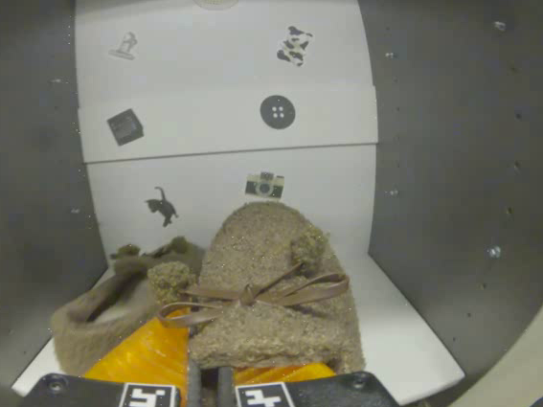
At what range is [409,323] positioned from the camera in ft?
0.878

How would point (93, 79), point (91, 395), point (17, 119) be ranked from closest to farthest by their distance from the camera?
point (91, 395), point (17, 119), point (93, 79)

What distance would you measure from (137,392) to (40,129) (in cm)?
28.4

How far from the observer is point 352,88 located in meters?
0.341

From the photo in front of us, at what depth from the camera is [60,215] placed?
26.7 centimetres

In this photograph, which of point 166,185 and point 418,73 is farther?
point 166,185

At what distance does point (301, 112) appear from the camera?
34.4 cm

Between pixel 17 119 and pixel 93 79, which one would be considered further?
pixel 93 79

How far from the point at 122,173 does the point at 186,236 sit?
0.119 metres

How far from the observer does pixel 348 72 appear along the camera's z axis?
1.100 feet

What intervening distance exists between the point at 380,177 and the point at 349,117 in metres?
0.091

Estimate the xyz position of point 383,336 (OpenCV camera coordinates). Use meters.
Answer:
(0.110, 0.139, 0.255)

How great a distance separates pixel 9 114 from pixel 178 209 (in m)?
0.229

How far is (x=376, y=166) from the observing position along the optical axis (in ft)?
1.233

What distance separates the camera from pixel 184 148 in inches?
13.39

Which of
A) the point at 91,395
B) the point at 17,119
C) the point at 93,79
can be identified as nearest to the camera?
the point at 91,395

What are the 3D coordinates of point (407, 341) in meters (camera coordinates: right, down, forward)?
(0.133, 0.143, 0.244)

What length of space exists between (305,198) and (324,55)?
0.648 ft

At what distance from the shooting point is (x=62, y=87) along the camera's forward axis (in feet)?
0.875

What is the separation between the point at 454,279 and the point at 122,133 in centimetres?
38.4

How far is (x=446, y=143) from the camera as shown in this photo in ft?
0.769

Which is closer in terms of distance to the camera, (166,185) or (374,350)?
(374,350)

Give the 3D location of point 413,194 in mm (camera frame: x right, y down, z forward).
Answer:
(147, -8, 299)
